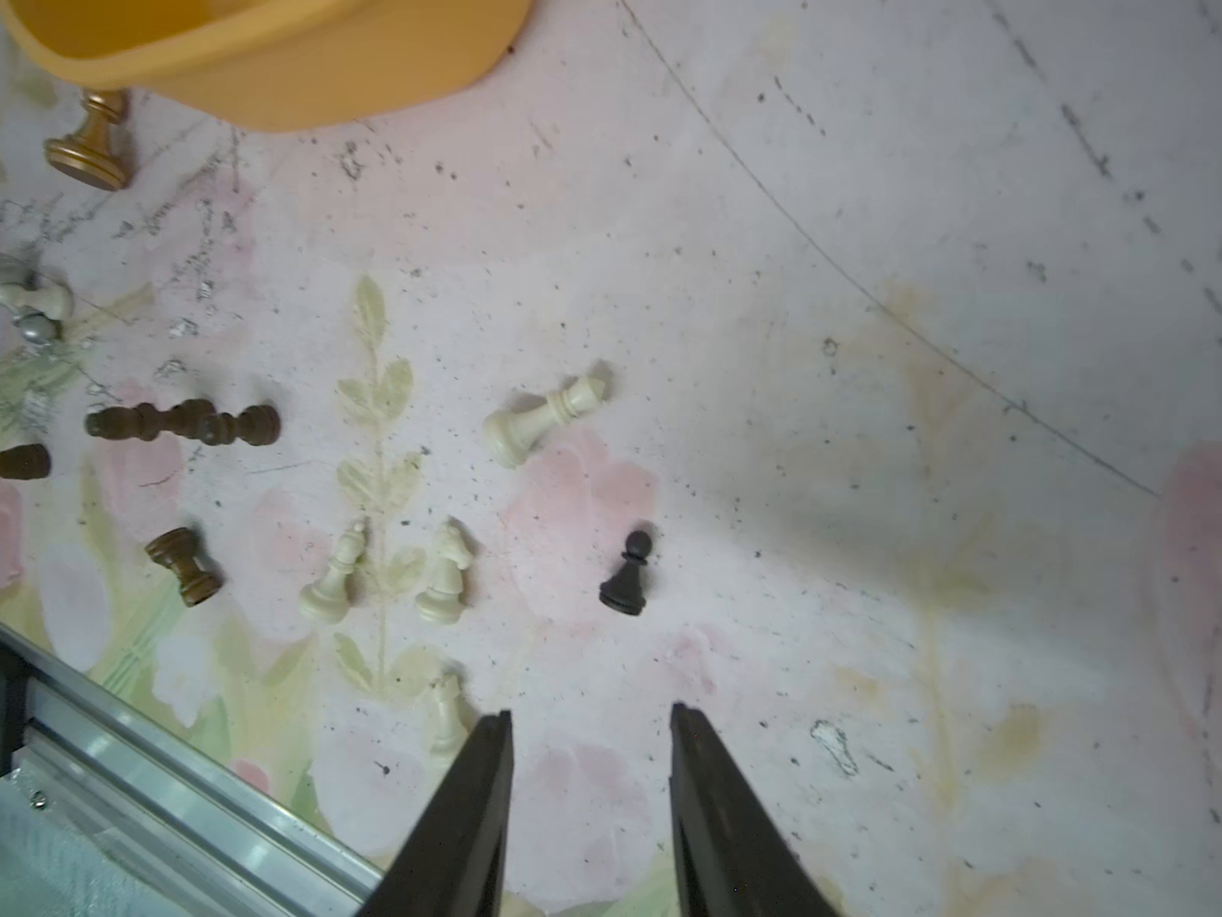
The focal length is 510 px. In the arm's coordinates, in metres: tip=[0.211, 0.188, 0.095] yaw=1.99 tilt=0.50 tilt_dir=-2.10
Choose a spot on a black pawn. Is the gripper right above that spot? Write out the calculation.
Black pawn: pixel (626, 576)
Spot straight below the gripper: (659, 595)
Gap right in the image: about -0.010 m
Gap up in the image: about 0.007 m
Image right, in the arm's axes = (cos(yaw), sin(yaw)) = (cos(1.99), sin(1.99)) = (-0.407, 0.913)
Image up, in the arm's axes = (-sin(yaw), cos(yaw)) = (-0.913, -0.407)
Move = gap right * image right + gap up * image up = -0.010 * (-0.407, 0.913) + 0.007 * (-0.913, -0.407) = (-0.002, -0.012) m
New position = tip + move = (0.211, 0.188) + (-0.002, -0.012) = (0.209, 0.176) m
Distance to move = sqrt((-0.002)^2 + (-0.012)^2) = 0.012 m
Lined up (within 0.02 m)? 0.012 < 0.02, so yes
